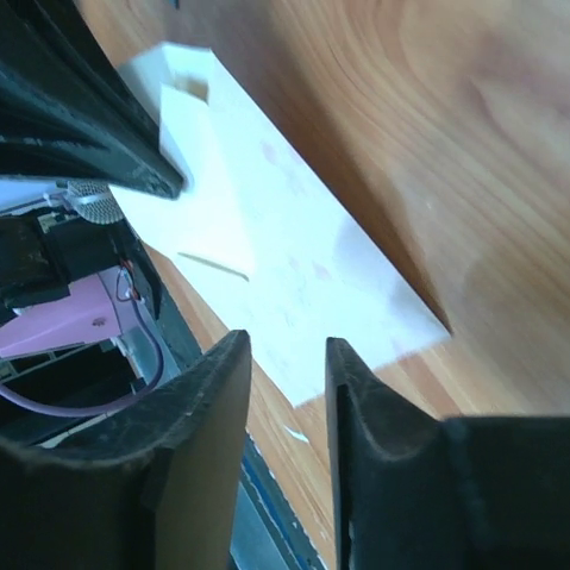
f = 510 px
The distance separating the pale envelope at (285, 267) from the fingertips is 7.5 cm.
